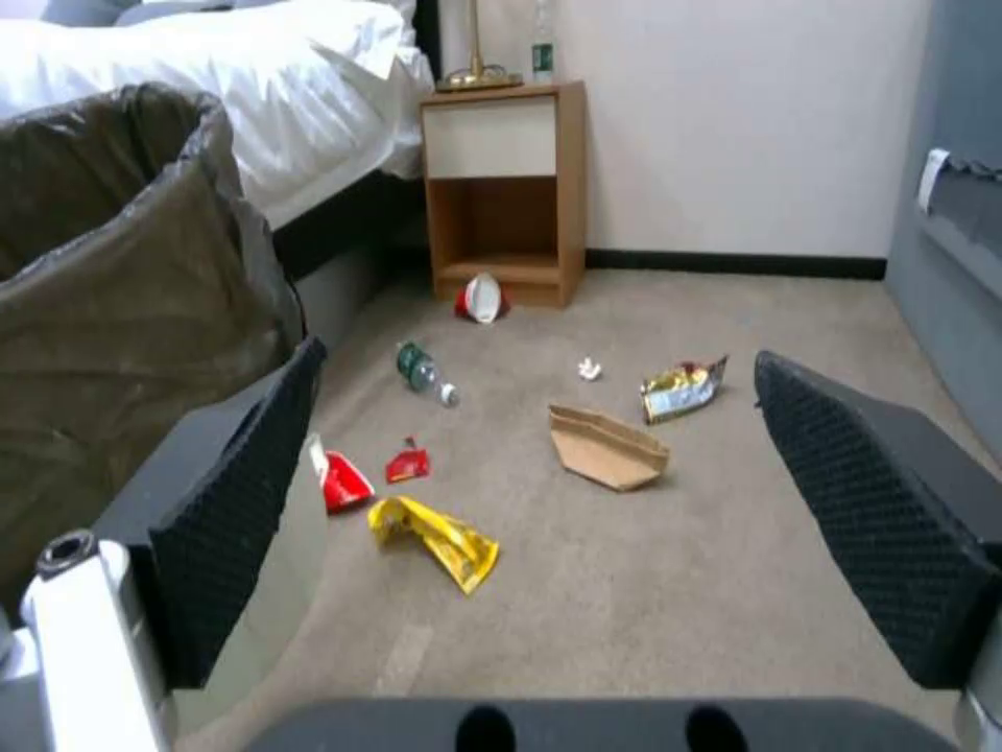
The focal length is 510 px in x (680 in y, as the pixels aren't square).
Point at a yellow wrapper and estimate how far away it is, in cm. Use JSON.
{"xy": [433, 538], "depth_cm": 67.4}
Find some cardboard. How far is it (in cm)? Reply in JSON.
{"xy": [606, 448], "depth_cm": 81.3}
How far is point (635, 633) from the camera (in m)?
0.58
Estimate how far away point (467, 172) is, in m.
1.30
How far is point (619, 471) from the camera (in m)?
0.78
